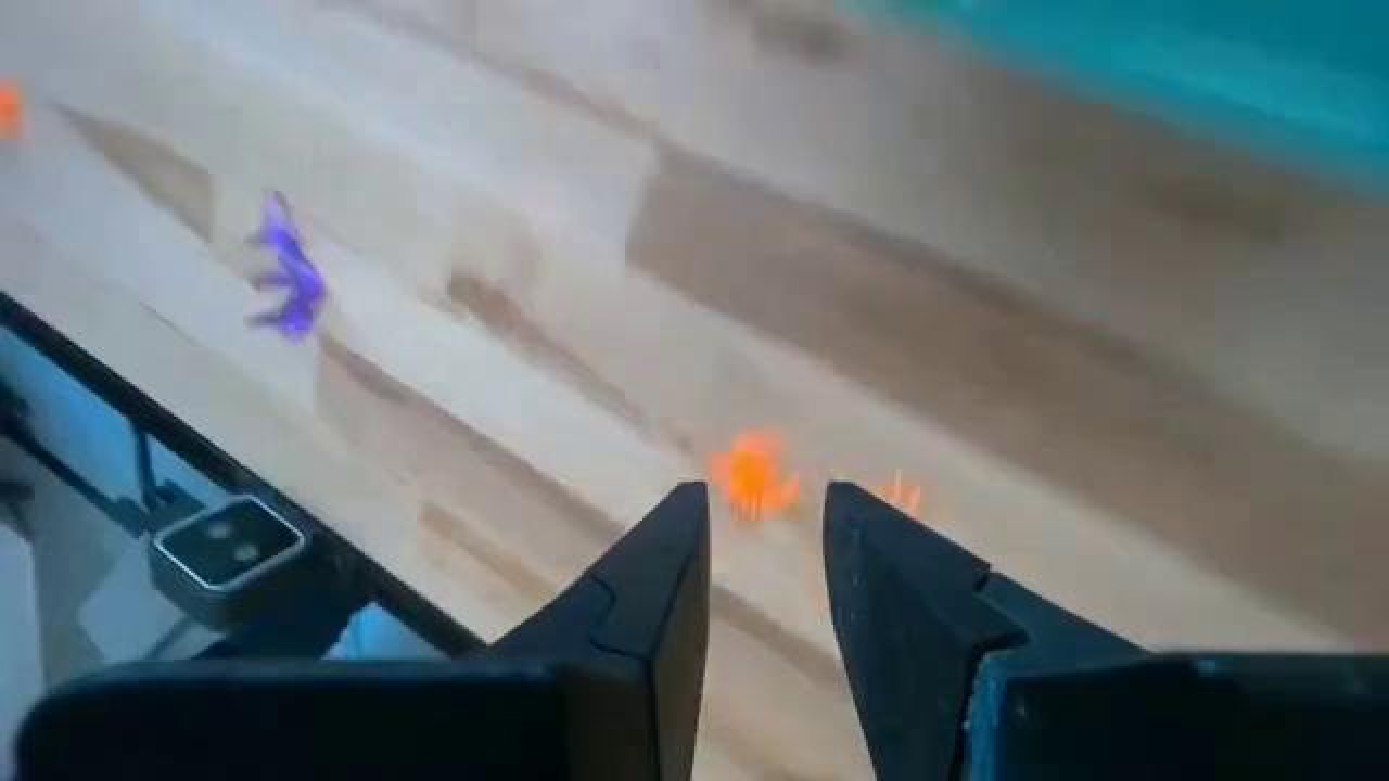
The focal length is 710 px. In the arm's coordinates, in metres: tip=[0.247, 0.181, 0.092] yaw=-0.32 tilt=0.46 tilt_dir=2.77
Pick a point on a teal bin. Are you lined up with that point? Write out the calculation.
Teal bin: at (1262, 72)
Where the gripper would land: (911, 346)
Error right in the picture ≈ 0.069 m
Error up in the picture ≈ 0.069 m
Picture right, in the arm's axes = (cos(yaw), sin(yaw)) = (cos(-0.32), sin(-0.32)) = (0.949, -0.315)
Picture up, in the arm's axes = (-sin(yaw), cos(yaw)) = (0.315, 0.949)
Move = error right * picture right + error up * picture up = 0.069 * (0.949, -0.315) + 0.069 * (0.315, 0.949) = (0.087, 0.044) m
New position = tip + move = (0.247, 0.181) + (0.087, 0.044) = (0.334, 0.225) m
Length of the move = sqrt(0.087^2 + 0.044^2) = 0.097 m
Lined up (within 0.02 m)? 0.097 >= 0.02, so no
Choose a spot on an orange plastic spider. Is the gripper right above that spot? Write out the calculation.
Orange plastic spider: at (760, 491)
Where the gripper would land: (911, 346)
Error right in the picture ≈ -0.042 m
Error up in the picture ≈ -0.054 m
Picture right, in the arm's axes = (cos(yaw), sin(yaw)) = (cos(-0.32), sin(-0.32)) = (0.949, -0.315)
Picture up, in the arm's axes = (-sin(yaw), cos(yaw)) = (0.315, 0.949)
Move = error right * picture right + error up * picture up = -0.042 * (0.949, -0.315) + (-0.054) * (0.315, 0.949) = (-0.057, -0.038) m
New position = tip + move = (0.247, 0.181) + (-0.057, -0.038) = (0.190, 0.143) m
Length of the move = sqrt((-0.057)^2 + (-0.038)^2) = 0.069 m
Lined up (within 0.02 m)? 0.069 >= 0.02, so no
